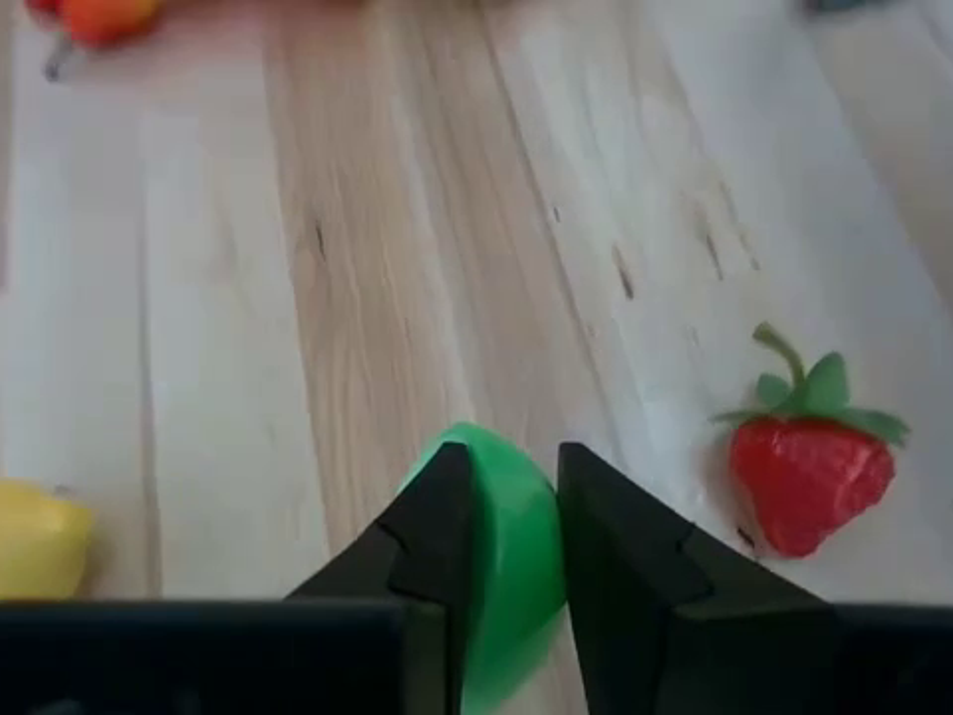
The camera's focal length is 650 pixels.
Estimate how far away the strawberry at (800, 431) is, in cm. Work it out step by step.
Physical size ≈ 3.1 cm
Edges: (742, 486), (846, 388)
Size in the image = √((846 − 742)² + (486 − 388)²) = 143 px
Distance from the camera = focal length × physical size ÷ size in the image = 650 × 3.1 ÷ 143 = 14.1 cm
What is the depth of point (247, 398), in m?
0.178
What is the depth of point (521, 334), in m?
0.179
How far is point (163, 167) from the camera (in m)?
0.206
